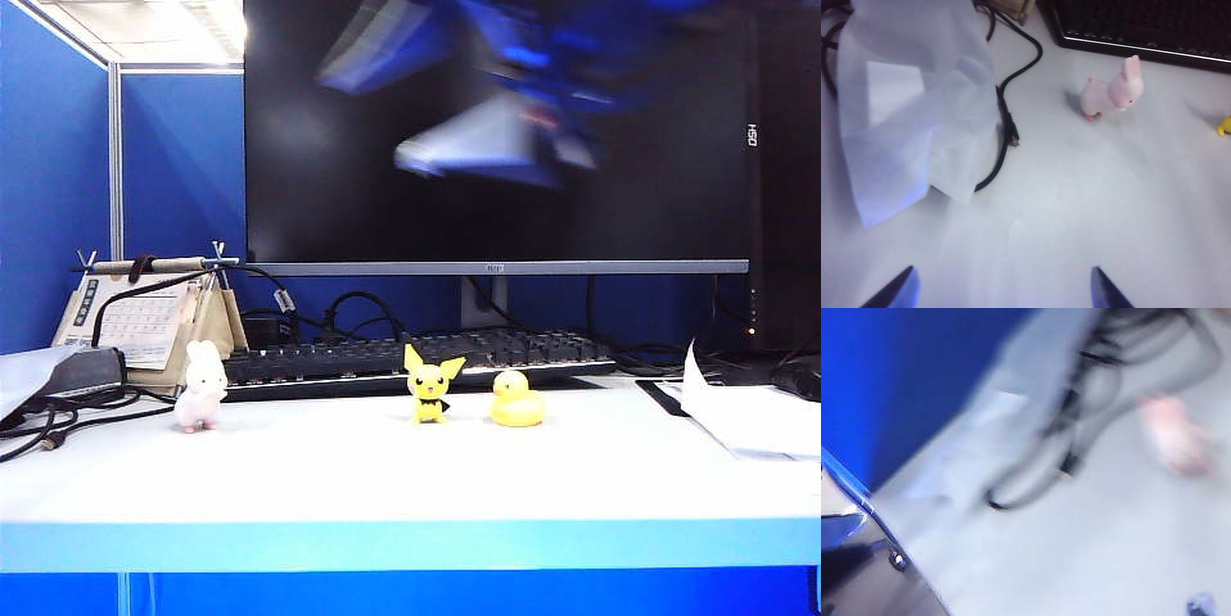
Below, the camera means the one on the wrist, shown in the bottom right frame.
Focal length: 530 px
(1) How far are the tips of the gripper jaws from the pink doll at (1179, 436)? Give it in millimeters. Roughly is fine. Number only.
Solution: 239
